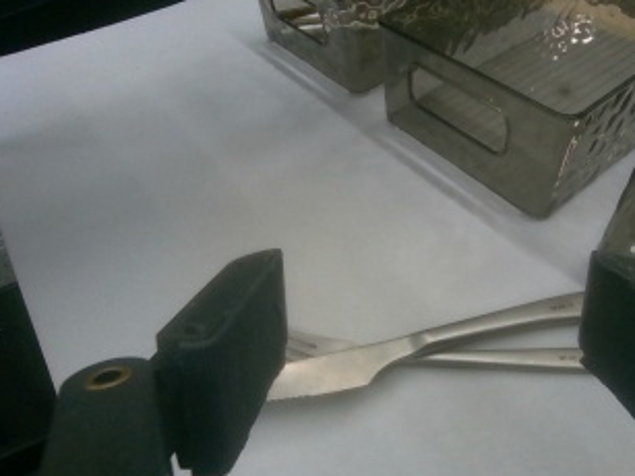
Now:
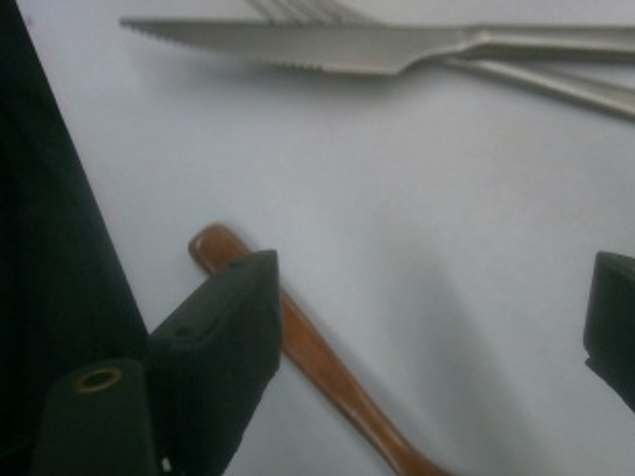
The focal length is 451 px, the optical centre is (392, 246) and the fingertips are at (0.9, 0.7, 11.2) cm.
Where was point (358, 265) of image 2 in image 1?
out of view
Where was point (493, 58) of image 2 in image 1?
[439, 351]
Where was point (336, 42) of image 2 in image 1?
[317, 370]
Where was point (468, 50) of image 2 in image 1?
[418, 351]
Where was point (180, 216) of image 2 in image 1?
out of view
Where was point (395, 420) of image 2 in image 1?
out of view
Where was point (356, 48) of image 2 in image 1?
[334, 371]
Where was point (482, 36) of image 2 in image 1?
[426, 337]
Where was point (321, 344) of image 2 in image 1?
out of view
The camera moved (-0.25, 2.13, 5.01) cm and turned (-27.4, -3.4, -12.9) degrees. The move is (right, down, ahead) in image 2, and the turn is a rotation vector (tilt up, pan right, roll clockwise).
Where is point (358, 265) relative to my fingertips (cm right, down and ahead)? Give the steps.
Same point in image 1: out of view, so can't triangulate
Depth ~ 15.9 cm
Right of the camera = (x - centre x) * depth / focal length = (358 - 392) * 15.9 / 451 = -1.2 cm
Down from the camera = (y - centre y) * depth / focal length = (265 - 246) * 15.9 / 451 = 0.7 cm
From the fingertips = (right, down, depth) - fingertips = (-1.2, 0.7, 15.9) - (0.9, 0.7, 11.2) = (-2.1, 0.0, 4.7) cm
Between the fingers? no
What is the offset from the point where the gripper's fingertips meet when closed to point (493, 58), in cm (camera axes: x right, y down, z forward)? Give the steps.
Same point in image 1: (439, 351)
Lens distortion: small
With the camera's turn undone = (439, 351) rotated by (27.4, 3.4, 12.9) degrees = (466, 144)
Shift in y = 144 - 58 = 86 px
Pixels from centre = 144 - 246 = -102 px
Depth = (focal length * move down - pixels from centre * move ahead) / shift = (451 * 2.13 - (-102) * 5.01) / 86 = (960.63 - (-511.02)) / 86 = 1471.65 / 86 = 17.1 cm
Right of the camera = (x - centre x) * depth / focal length = (493 - 392) * 17.1 / 451 = 3.8 cm
Down from the camera = (y - centre y) * depth / focal length = (58 - 246) * 17.1 / 451 = -7.1 cm
From the fingertips = (right, down, depth) - fingertips = (3.8, -7.1, 17.1) - (0.9, 0.7, 11.2) = (2.9, -7.8, 5.9) cm
Between the fingers? no
